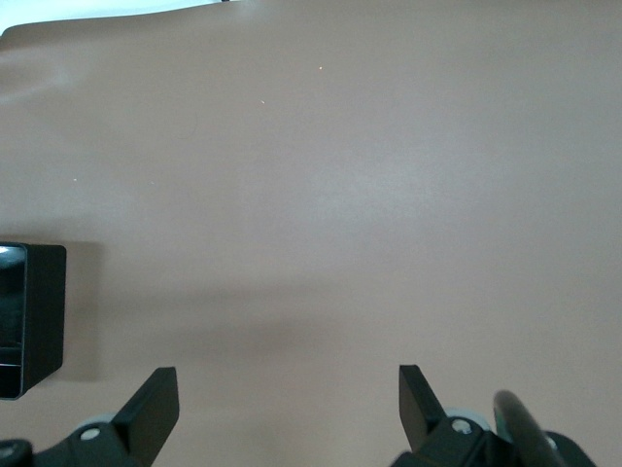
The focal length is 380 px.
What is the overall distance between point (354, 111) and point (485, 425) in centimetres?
58.8

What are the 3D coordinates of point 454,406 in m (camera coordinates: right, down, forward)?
(0.244, 0.297, 0.647)

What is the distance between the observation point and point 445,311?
2.121 ft

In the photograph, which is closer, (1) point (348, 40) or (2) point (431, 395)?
(2) point (431, 395)

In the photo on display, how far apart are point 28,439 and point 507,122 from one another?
1018mm

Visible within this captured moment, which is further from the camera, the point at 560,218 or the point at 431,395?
the point at 560,218

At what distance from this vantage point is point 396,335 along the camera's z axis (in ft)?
2.133

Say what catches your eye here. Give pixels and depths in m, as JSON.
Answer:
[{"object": "box", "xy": [29, 321], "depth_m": 0.569}]

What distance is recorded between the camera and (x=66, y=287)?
0.669 metres

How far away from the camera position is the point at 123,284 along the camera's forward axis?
0.667 metres

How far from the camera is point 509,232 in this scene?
640 mm

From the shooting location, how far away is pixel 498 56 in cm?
63.5

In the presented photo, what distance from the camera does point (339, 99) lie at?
647 millimetres

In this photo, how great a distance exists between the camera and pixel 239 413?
0.662 m

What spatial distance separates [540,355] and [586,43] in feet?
1.755

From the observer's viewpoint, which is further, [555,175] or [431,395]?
[555,175]

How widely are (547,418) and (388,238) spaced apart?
415mm

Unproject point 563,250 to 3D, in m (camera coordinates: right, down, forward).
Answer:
(0.427, 0.026, 0.637)
